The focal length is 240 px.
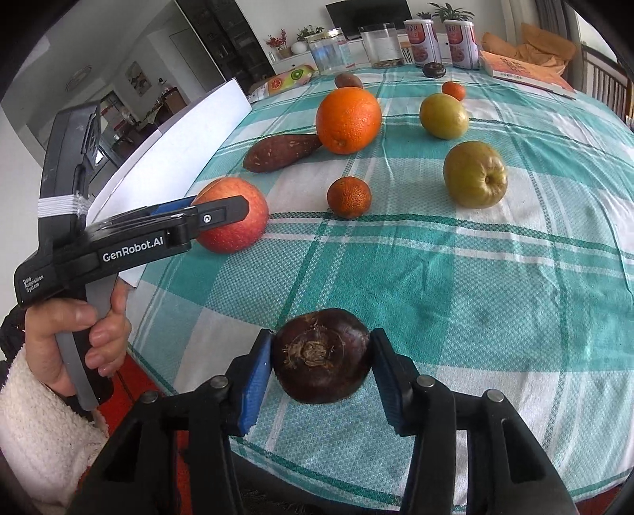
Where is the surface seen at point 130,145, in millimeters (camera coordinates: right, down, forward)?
(-3725, -2492, 3218)

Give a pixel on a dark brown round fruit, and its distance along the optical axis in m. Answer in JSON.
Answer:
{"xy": [321, 357], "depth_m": 0.094}

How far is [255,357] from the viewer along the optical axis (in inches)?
3.51

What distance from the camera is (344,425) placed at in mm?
110

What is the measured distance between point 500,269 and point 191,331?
0.23 metres

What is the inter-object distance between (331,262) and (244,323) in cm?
7.4

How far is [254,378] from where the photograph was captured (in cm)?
7.8

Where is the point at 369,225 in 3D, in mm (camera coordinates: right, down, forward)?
(35, -34, 170)

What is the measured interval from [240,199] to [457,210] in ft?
0.50

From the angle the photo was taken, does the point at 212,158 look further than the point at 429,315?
Yes

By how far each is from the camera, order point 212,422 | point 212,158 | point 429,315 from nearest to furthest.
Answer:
point 212,422, point 429,315, point 212,158

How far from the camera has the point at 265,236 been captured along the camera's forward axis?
20.1 centimetres

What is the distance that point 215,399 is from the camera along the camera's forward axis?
0.07m

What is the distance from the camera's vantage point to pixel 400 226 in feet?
0.52

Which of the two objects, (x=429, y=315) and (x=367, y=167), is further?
(x=367, y=167)

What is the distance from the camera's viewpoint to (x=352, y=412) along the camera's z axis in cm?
11.2

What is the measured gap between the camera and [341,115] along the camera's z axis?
0.613 ft
